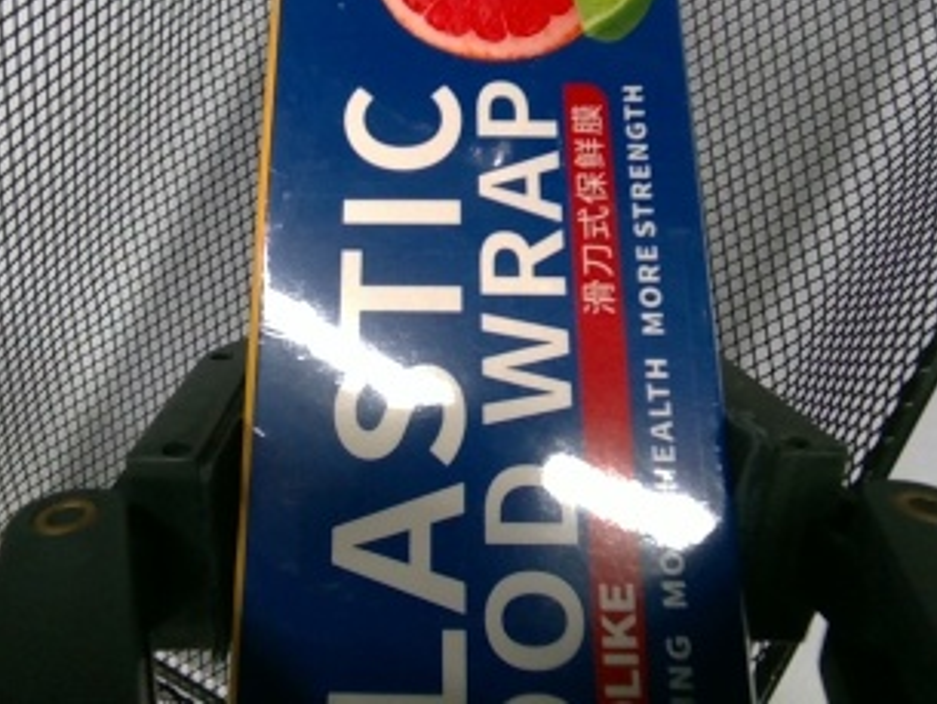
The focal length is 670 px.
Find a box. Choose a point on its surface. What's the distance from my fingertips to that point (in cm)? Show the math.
Where the fingertips would meet: pixel (451, 373), depth ≈ 11.2 cm
Box: pixel (486, 542), depth ≈ 7.5 cm
Ahead = object depth - fingertip depth = 7.5 - 11.2 = -3.7 cm
Right of the fingertips ≈ 0.1 cm
Down from the fingertips ≈ 1.7 cm
Distance = sqrt(ahead^2 + right^2 + down^2) = sqrt((-3.7)^2 + 0.1^2 + 1.7^2) = 4.1 cm
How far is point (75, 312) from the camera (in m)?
0.205
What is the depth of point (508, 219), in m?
0.083
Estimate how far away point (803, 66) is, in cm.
16.8
